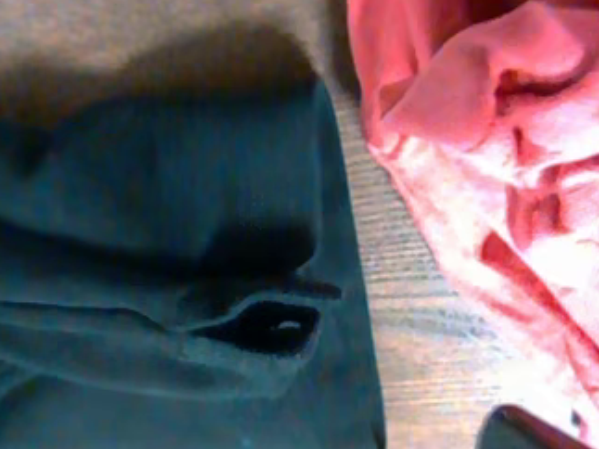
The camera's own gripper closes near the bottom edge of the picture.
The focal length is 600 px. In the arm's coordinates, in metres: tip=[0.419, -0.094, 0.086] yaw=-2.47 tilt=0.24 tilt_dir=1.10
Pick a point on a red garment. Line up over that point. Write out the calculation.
Red garment: at (592, 21)
Spot straight below the gripper: (300, 188)
Gap right in the picture ≈ 0.041 m
Gap up in the picture ≈ 0.062 m
Picture right, in the arm's axes = (cos(yaw), sin(yaw)) = (cos(-2.47), sin(-2.47)) = (-0.783, -0.622)
Picture up, in the arm's axes = (-sin(yaw), cos(yaw)) = (0.622, -0.783)
Move = gap right × picture right + gap up × picture up = 0.041 × (-0.783, -0.622) + 0.062 × (0.622, -0.783) = (0.006, -0.074) m
Goal = tip + move = (0.419, -0.094) + (0.006, -0.074) = (0.425, -0.168) m
Distance to move = √(0.006² + (-0.074)²) = 0.074 m
Lined up to begin with (within 0.02 m)? 0.074 ≥ 0.02, so no
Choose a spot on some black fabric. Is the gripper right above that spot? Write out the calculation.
Black fabric: at (84, 277)
Spot straight below the gripper: (300, 188)
Gap right in the picture ≈ -0.066 m
Gap up in the picture ≈ -0.035 m
Picture right, in the arm's axes = (cos(yaw), sin(yaw)) = (cos(-2.47), sin(-2.47)) = (-0.783, -0.622)
Picture up, in the arm's axes = (-sin(yaw), cos(yaw)) = (0.622, -0.783)
Move = gap right × picture right + gap up × picture up = -0.066 × (-0.783, -0.622) + (-0.035) × (0.622, -0.783) = (0.030, 0.068) m
Goal = tip + move = (0.419, -0.094) + (0.030, 0.068) = (0.449, -0.026) m
Distance to move = √(0.030² + 0.068²) = 0.074 m
Lined up (within 0.02 m)? 0.074 ≥ 0.02, so no
